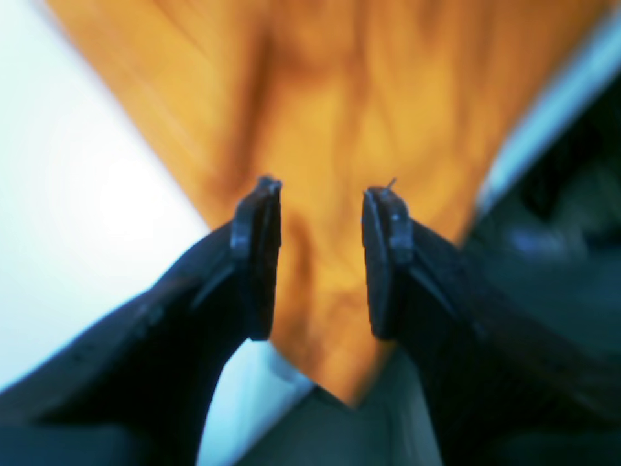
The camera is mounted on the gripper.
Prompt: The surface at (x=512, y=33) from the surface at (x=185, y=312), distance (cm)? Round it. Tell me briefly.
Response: Around 21 centimeters, point to point.

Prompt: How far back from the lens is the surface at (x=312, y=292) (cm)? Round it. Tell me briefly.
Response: Estimated at 17 centimeters.

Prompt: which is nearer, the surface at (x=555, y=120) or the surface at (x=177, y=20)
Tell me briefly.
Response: It's the surface at (x=177, y=20).

